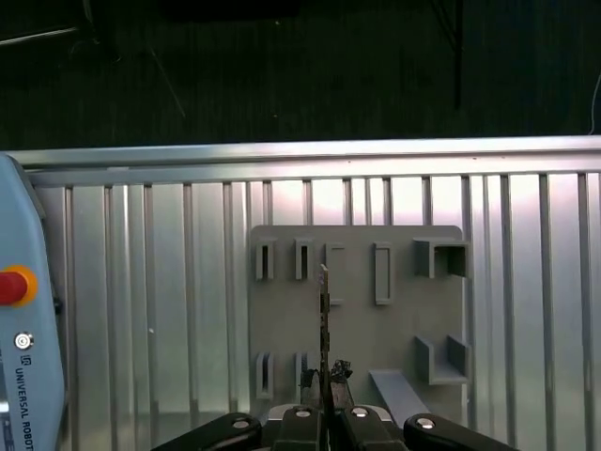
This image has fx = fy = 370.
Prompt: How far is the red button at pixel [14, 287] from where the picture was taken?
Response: Approx. 31.2 cm.

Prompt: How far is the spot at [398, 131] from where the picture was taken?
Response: Approx. 117.4 cm.

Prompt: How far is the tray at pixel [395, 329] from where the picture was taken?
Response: Approx. 36.3 cm.

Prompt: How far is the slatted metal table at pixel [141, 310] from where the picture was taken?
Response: Approx. 36.7 cm.

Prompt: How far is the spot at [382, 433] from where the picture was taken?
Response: Approx. 10.4 cm.

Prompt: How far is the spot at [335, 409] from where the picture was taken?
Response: Approx. 12.9 cm.

